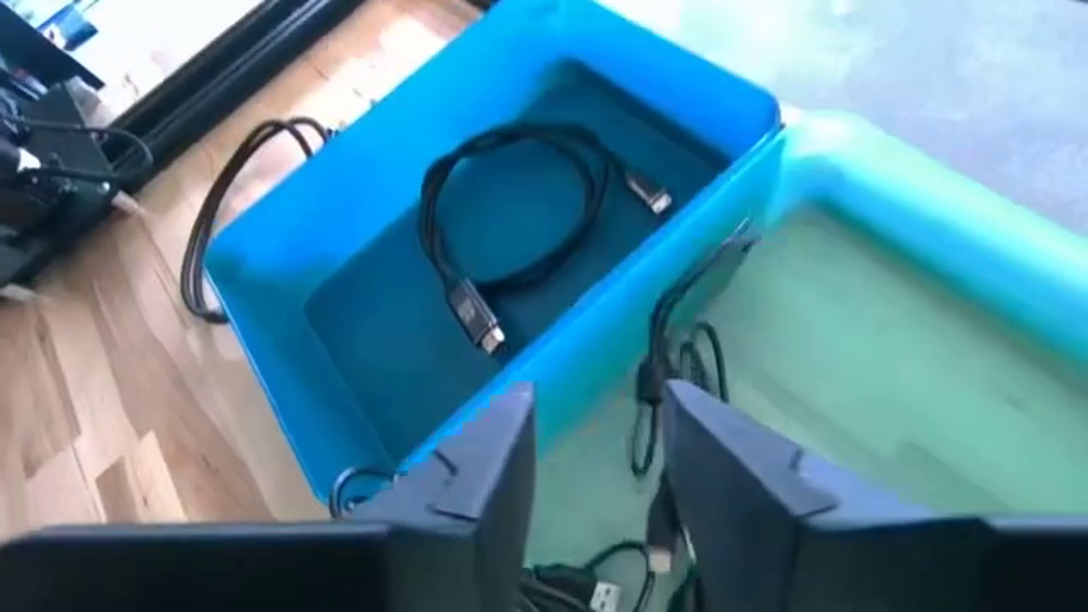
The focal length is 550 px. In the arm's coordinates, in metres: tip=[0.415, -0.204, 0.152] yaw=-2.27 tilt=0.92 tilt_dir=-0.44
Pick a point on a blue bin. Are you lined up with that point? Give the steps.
Blue bin: at (376, 374)
Going straight down, the gripper lands at: (692, 518)
Error right in the picture ≈ -0.168 m
Error up in the picture ≈ 0.083 m
Picture right, in the arm's axes = (cos(yaw), sin(yaw)) = (cos(-2.27), sin(-2.27)) = (-0.644, -0.765)
Picture up, in the arm's axes = (-sin(yaw), cos(yaw)) = (0.765, -0.644)
Move = error right × picture right + error up × picture up = -0.168 × (-0.644, -0.765) + 0.083 × (0.765, -0.644) = (0.172, 0.075) m
Target = tip + move = (0.415, -0.204) + (0.172, 0.075) = (0.587, -0.129) m
Distance to move = √(0.172² + 0.075²) = 0.188 m
Lined up (within 0.02 m)? 0.188 ≥ 0.02, so no
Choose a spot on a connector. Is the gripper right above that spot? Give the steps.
Connector: at (470, 306)
Going straight down, the gripper lands at: (692, 518)
Error right in the picture ≈ -0.100 m
Error up in the picture ≈ 0.104 m
Picture right, in the arm's axes = (cos(yaw), sin(yaw)) = (cos(-2.27), sin(-2.27)) = (-0.644, -0.765)
Picture up, in the arm's axes = (-sin(yaw), cos(yaw)) = (0.765, -0.644)
Move = error right × picture right + error up × picture up = -0.100 × (-0.644, -0.765) + 0.104 × (0.765, -0.644) = (0.144, 0.010) m
Target = tip + move = (0.415, -0.204) + (0.144, 0.010) = (0.559, -0.194) m
Distance to move = √(0.144² + 0.010²) = 0.144 m
Lined up (within 0.02 m)? 0.144 ≥ 0.02, so no
